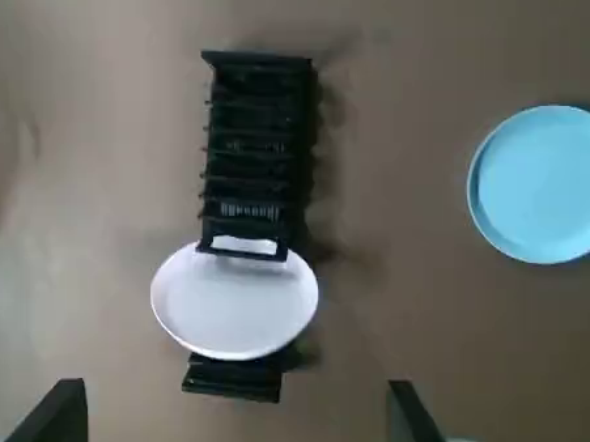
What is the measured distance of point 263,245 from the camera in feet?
2.007

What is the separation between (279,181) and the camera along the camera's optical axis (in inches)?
23.62

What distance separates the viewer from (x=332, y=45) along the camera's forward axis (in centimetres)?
60.5

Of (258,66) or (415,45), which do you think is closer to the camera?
(258,66)

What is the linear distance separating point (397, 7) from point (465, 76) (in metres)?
0.115

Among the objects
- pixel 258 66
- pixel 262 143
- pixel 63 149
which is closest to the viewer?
pixel 258 66

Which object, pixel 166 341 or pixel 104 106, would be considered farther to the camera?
pixel 166 341

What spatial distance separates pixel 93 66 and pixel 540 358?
67.9cm

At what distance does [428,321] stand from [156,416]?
395mm

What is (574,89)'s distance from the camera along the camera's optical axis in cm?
60.0

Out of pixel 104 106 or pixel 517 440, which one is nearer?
pixel 104 106

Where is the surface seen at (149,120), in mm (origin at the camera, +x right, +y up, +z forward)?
(-185, 128, 632)

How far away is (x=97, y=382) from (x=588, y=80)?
736 mm

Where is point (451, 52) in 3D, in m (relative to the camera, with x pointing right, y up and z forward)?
(0.184, 0.198, 0.600)

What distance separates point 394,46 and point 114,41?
0.344 metres

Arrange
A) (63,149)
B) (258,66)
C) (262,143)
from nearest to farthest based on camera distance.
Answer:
1. (258,66)
2. (262,143)
3. (63,149)

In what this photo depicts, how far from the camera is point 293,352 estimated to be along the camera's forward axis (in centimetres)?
67.5

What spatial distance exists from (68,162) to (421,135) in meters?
0.451

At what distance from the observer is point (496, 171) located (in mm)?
618

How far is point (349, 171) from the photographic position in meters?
0.631

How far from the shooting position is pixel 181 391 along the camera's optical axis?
696 mm

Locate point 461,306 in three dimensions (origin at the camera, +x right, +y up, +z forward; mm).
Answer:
(209, -108, 654)

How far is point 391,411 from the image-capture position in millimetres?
133
